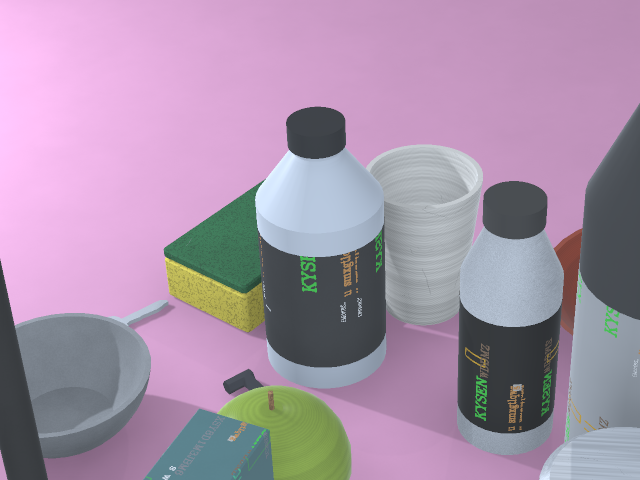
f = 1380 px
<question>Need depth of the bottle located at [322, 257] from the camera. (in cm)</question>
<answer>About 70.3cm.</answer>
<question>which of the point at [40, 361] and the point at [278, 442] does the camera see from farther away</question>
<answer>The point at [40, 361].</answer>
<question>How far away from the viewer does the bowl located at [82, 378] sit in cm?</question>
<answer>About 75.8cm.</answer>
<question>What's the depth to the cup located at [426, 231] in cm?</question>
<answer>About 74.7cm.</answer>
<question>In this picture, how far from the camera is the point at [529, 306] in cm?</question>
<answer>About 65.1cm.</answer>
